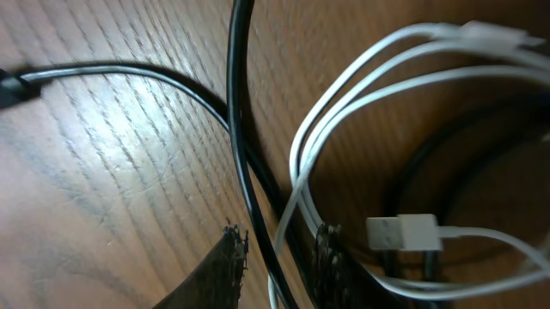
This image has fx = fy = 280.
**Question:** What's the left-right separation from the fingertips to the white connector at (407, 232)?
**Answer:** Right by 0.053 meters.

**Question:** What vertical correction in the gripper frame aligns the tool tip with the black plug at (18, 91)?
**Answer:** Up by 0.049 meters.

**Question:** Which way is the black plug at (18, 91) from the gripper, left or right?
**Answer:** Left.

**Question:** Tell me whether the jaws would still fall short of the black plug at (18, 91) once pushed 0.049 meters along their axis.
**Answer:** No.

